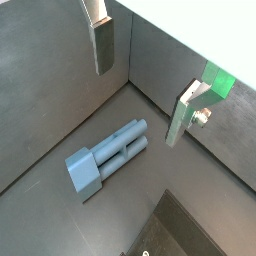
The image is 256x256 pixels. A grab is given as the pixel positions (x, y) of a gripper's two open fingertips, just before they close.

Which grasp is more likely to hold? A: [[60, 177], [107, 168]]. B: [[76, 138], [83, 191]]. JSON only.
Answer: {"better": "A", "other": "slips"}

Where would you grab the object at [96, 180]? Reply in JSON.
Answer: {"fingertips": [[65, 180], [98, 155]]}

